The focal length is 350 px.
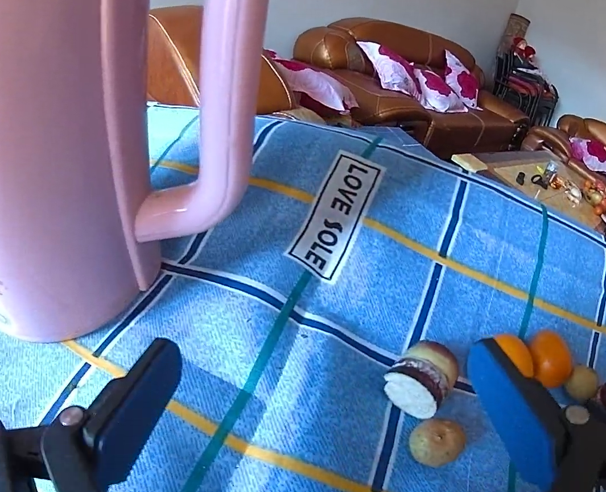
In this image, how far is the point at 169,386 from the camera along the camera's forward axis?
9.7 cm

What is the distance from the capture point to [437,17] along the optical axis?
2.490 m

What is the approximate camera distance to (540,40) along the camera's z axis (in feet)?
9.239

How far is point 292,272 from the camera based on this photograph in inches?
8.08

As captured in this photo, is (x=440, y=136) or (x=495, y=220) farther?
(x=440, y=136)

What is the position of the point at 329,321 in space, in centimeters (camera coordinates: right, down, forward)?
(1.5, 4.3, 19.3)

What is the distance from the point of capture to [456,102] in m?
2.158

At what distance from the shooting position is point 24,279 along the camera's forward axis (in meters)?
0.123

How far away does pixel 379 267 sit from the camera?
0.213 meters

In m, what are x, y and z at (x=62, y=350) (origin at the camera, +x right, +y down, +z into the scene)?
(-0.132, 0.057, 0.151)

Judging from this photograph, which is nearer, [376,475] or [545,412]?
[545,412]

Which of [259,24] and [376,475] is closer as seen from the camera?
[259,24]

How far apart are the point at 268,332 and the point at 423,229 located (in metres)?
0.126

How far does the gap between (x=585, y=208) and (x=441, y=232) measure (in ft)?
5.446

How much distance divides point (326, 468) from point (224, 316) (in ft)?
0.308

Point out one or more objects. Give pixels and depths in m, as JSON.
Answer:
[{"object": "pink electric kettle", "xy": [49, 110], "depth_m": 0.097}]

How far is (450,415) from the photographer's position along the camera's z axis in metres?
0.163

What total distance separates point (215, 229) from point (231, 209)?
7.4 cm
